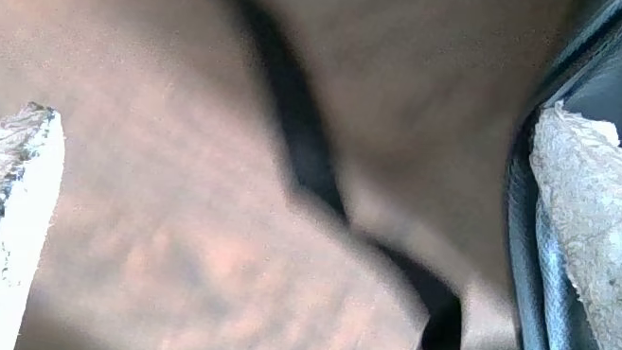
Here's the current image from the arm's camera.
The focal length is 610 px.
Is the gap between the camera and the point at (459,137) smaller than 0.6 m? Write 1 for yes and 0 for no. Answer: 1
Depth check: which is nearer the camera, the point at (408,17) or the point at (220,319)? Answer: point at (408,17)
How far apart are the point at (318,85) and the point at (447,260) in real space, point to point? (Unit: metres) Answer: 0.111
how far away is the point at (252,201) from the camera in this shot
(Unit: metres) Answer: 0.321
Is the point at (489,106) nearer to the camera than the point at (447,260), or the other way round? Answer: point at (489,106)
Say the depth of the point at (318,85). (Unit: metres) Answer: 0.283
